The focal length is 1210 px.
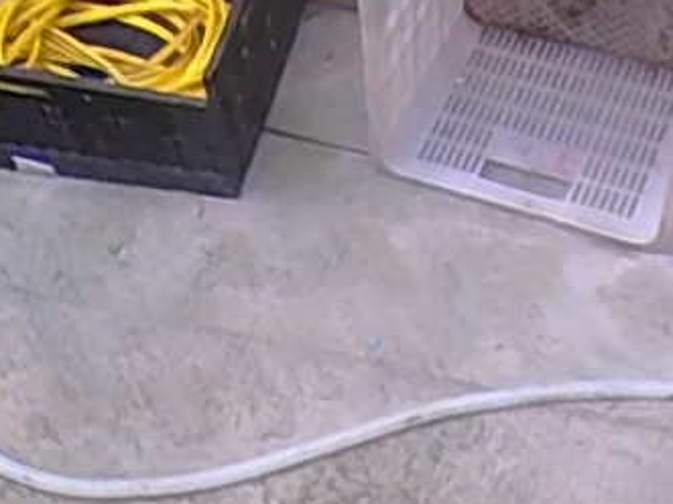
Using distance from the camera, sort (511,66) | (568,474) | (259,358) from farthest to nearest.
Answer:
(511,66)
(259,358)
(568,474)

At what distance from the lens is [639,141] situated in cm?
163.6

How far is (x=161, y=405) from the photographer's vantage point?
1519 mm

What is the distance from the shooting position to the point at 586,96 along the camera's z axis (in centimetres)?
169.9

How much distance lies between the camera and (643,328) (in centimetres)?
151.0

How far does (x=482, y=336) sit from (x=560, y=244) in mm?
181

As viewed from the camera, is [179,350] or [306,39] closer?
[179,350]

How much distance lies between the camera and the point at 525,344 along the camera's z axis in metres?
1.534

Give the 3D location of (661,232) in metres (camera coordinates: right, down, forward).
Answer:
(0.421, -0.025, 1.575)

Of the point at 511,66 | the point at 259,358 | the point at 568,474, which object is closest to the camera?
the point at 568,474

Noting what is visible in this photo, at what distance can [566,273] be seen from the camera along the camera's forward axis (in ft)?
5.192

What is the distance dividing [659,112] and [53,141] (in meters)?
0.833

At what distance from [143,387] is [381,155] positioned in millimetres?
493

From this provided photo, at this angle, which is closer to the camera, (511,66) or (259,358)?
(259,358)

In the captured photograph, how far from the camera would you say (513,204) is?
173.2 centimetres

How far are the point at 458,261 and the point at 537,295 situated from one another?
0.511 ft

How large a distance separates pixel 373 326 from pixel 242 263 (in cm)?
20.3

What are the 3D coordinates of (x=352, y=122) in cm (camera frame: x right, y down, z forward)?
(2.4, -19.4, 181.5)

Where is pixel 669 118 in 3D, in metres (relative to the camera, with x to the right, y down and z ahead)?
(0.439, -0.176, 1.601)

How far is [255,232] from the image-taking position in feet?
5.563

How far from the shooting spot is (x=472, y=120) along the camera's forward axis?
1.759m

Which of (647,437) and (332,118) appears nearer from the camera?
(647,437)

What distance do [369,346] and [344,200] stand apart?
252 mm
